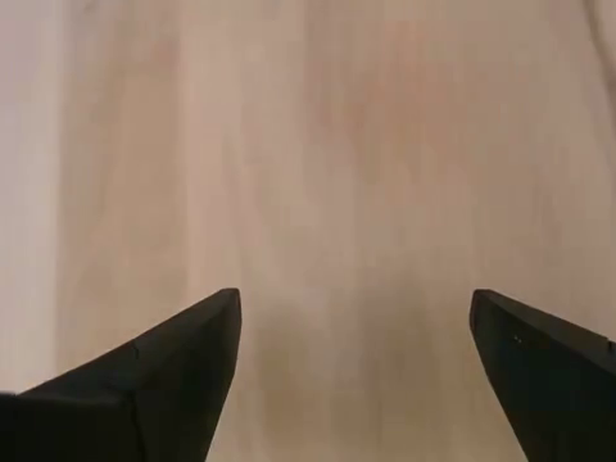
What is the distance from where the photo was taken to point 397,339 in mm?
121

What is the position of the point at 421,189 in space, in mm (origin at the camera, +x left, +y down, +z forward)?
(-35, -13, 128)

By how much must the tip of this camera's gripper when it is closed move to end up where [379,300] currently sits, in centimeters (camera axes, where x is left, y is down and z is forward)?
(-0.6, 0.1, 1.5)

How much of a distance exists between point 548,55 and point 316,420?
13.5 centimetres

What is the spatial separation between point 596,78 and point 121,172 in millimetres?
159

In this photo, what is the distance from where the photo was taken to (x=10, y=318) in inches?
5.63

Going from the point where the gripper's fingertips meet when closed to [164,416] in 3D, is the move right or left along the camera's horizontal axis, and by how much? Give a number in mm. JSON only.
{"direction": "left", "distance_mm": 37}

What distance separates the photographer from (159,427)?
0.209 ft

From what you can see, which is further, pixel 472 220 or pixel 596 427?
pixel 472 220

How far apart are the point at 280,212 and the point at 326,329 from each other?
0.129 feet

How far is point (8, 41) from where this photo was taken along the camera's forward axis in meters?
0.166

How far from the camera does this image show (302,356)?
12.4 cm

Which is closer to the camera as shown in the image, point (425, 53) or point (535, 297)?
point (535, 297)

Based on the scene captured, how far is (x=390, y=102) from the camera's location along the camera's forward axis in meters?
0.135

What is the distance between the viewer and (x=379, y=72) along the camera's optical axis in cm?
13.8

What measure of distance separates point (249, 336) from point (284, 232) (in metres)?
0.034

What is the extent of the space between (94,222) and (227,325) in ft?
0.262

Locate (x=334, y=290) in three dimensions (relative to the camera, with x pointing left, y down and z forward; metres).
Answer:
(-0.008, 0.018, 0.127)

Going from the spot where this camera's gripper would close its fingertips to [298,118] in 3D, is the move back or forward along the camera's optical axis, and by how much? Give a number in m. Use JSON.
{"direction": "forward", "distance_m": 0.031}

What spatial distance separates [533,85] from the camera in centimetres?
12.8

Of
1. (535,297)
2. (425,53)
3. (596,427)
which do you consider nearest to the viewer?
(596,427)

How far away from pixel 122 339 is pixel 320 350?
0.210 ft

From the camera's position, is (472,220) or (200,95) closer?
(472,220)

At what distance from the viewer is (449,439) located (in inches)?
4.46

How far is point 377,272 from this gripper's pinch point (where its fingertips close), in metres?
0.019

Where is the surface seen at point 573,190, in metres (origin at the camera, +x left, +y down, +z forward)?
(-0.079, -0.012, 0.120)

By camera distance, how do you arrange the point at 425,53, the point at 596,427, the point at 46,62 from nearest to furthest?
the point at 596,427 < the point at 425,53 < the point at 46,62
